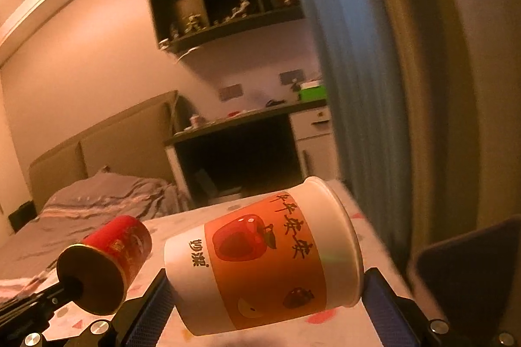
**Which is it in the photo: is the red paper cup at x=109, y=258 to the left or to the right of the white-and-orange cup at x=281, y=258?**
left

**Is the white-and-orange cup at x=281, y=258 wider than 9 centimetres in width?**
Nope

**Look at the white-and-orange cup at x=281, y=258. Is the red paper cup at x=109, y=258 farther from the camera than that, or closer?**
farther

